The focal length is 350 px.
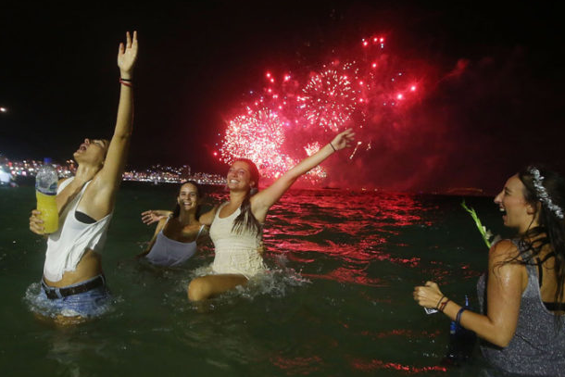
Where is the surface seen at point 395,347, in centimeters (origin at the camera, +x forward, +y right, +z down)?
(379, 122, 173)

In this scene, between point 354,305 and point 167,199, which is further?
point 167,199

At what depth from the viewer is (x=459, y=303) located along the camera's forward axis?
5.50 m

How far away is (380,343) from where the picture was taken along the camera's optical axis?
12.8ft

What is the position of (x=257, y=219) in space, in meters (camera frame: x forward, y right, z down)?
(4.89, -0.36, 0.43)

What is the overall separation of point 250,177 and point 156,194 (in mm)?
42336

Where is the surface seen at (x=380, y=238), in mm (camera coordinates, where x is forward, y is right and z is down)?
(11466, 3204, 1644)

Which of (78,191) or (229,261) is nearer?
(78,191)

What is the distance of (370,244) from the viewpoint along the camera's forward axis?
1030 cm

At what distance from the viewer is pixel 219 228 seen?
4851 mm

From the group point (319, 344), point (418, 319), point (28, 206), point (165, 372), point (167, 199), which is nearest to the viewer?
point (165, 372)

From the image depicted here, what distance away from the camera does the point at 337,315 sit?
465cm

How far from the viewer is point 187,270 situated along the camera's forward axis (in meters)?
6.54

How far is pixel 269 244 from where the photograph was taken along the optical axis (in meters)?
9.88

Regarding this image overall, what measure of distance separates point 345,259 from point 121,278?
15.4 feet

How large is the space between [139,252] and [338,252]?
195 inches

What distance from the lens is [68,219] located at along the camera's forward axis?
336cm

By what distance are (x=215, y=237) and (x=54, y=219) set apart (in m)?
2.08

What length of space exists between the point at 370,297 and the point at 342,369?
7.63ft

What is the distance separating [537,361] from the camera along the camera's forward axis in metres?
2.71

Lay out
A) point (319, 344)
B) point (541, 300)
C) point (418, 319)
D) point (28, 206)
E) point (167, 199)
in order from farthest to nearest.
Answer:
point (167, 199)
point (28, 206)
point (418, 319)
point (319, 344)
point (541, 300)

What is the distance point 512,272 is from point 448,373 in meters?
1.30

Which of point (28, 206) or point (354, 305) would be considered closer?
point (354, 305)
